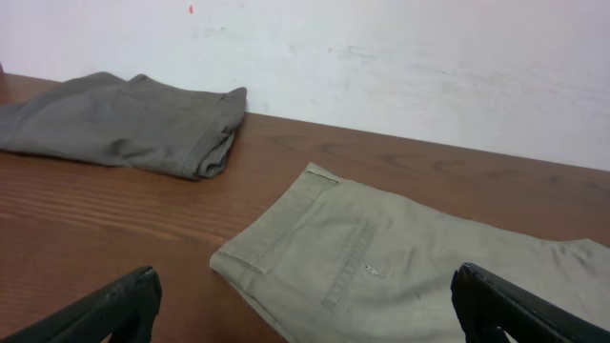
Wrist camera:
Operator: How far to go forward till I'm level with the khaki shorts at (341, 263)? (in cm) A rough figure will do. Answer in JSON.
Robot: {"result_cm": 17}
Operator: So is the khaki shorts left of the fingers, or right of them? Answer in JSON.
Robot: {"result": "right"}
